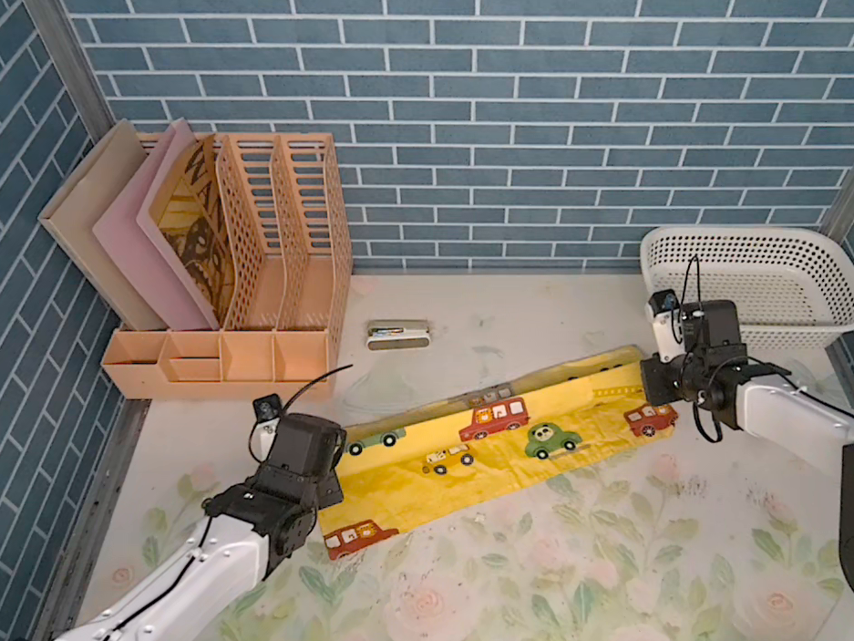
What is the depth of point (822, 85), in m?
0.990
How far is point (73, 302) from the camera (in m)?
0.964
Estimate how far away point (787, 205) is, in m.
1.157
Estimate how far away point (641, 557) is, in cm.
89.8
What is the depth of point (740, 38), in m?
0.934
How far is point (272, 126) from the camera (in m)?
1.041
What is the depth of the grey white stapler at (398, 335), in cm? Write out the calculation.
Edge pixels: (364, 335), (432, 335)
True span ~ 11.3 cm
Span in pixels = 432 - 364 = 68 px
Focal length ~ 670 px
Depth = focal length * true span / span in pixels = 670 * 11.3 / 68 = 111.3 cm
